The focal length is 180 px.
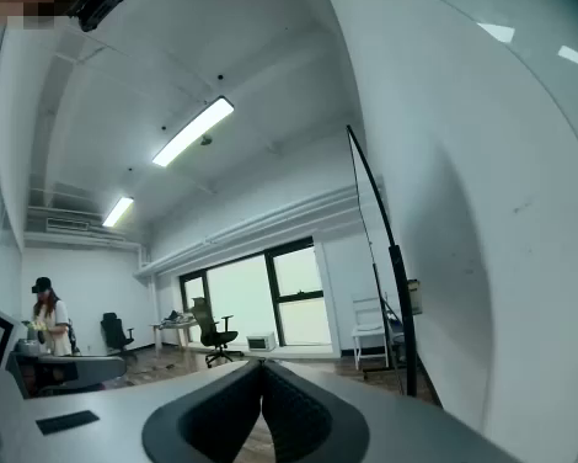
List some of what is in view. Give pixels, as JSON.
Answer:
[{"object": "person", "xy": [48, 317]}]

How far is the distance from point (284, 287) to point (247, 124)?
102.58 inches

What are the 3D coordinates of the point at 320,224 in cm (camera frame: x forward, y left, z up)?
(274.4, -45.6, 10.2)

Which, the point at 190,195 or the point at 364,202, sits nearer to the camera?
the point at 364,202

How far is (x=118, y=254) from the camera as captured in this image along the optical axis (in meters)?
3.685

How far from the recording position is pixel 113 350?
257.7 centimetres

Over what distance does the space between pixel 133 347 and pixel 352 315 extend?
5035 millimetres

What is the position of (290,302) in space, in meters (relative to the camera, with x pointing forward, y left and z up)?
(2.967, -0.048, -1.178)

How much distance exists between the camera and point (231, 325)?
3323 millimetres

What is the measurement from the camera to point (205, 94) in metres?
1.952

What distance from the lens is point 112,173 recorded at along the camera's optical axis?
2460 millimetres

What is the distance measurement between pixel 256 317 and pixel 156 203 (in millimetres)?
3352

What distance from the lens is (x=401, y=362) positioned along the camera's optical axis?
1.662 meters

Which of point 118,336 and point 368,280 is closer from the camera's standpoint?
point 368,280

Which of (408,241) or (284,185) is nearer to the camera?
(408,241)

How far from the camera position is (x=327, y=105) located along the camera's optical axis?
257.2cm

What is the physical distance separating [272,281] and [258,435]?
2.348m

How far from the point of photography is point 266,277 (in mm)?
3231
